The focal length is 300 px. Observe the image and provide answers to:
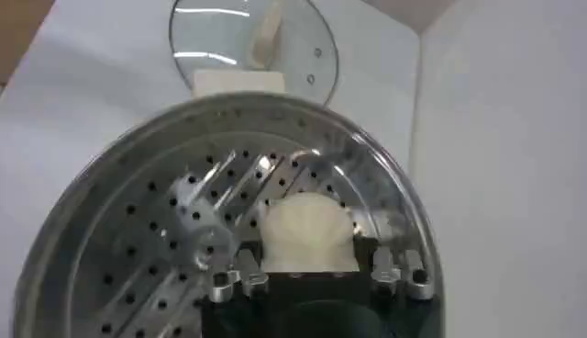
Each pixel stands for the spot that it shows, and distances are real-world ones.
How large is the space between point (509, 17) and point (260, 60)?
389mm

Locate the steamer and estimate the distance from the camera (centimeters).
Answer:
(119,230), 23.8 centimeters

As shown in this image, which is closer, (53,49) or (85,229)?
(85,229)

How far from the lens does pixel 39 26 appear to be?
393mm

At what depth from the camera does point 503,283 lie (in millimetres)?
361

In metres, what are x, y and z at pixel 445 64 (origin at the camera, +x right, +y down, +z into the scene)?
(0.281, -0.203, 0.556)

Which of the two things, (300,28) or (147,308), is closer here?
(147,308)

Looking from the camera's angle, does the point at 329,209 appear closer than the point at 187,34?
Yes

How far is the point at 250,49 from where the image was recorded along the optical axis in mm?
497

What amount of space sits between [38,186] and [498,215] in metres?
0.574

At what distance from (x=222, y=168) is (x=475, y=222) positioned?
1.169 ft

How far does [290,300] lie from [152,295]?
0.548 feet

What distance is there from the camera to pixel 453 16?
57.0 cm

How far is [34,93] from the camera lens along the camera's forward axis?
0.372 meters

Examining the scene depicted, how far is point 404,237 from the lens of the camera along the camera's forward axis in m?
0.275

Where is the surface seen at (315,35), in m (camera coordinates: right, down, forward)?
(0.038, -0.255, 0.551)

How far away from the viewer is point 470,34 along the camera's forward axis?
51.7cm

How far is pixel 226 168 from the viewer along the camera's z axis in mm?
283
